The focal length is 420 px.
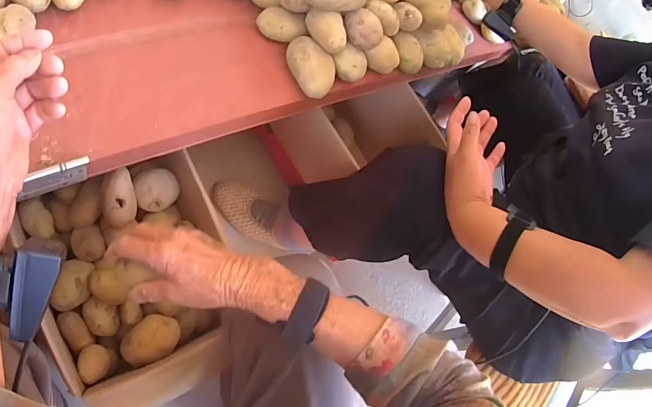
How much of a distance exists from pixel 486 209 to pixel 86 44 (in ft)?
1.678

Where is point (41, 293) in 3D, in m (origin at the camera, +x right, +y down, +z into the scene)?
(-0.178, 0.064, 0.219)

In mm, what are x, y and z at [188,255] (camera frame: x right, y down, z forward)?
(-117, 46, 345)

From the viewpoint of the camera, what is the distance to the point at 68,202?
1.758 ft

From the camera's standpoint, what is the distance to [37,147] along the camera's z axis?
343 millimetres

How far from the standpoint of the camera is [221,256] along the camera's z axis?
0.361 metres

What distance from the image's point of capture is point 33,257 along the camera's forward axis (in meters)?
0.210

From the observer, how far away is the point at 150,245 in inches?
13.57

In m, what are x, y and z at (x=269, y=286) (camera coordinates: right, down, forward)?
(-0.047, 0.071, 0.350)

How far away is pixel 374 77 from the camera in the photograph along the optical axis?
61.5 centimetres

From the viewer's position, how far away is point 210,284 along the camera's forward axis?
34.2 centimetres

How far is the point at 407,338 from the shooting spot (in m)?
0.341

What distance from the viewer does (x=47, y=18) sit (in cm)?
39.5
